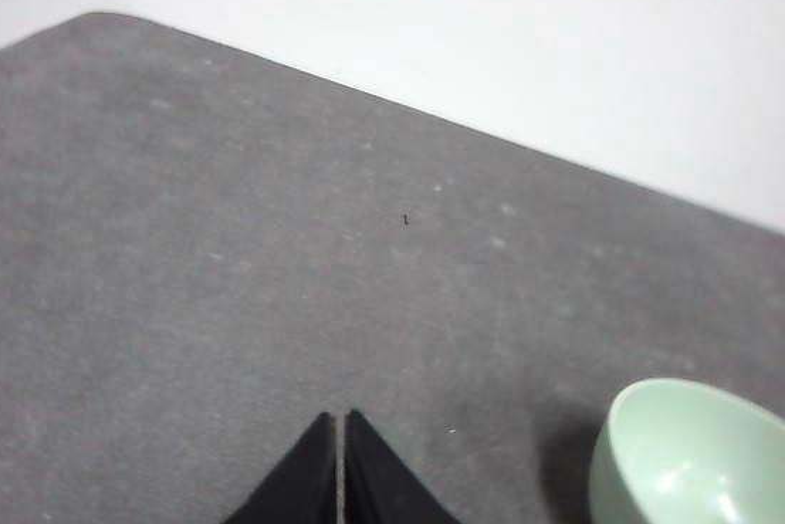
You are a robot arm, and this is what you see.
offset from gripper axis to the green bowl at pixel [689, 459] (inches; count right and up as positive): (6, -5)
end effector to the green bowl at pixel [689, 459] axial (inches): 6
